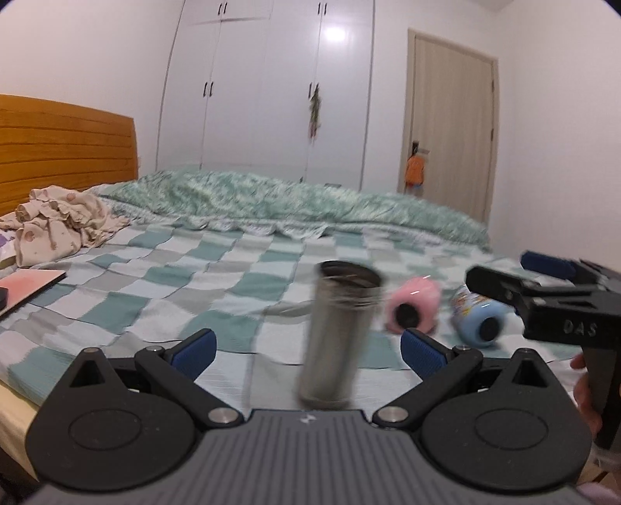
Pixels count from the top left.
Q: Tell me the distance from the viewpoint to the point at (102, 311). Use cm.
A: 38.1 centimetres
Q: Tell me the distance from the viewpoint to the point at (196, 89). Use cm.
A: 197.3 centimetres
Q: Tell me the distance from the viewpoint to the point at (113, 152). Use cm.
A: 142.7 centimetres
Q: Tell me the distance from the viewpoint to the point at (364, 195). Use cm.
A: 115.3 centimetres
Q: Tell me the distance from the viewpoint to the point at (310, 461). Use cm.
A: 4.6 centimetres
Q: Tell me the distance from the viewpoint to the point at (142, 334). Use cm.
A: 34.5 centimetres
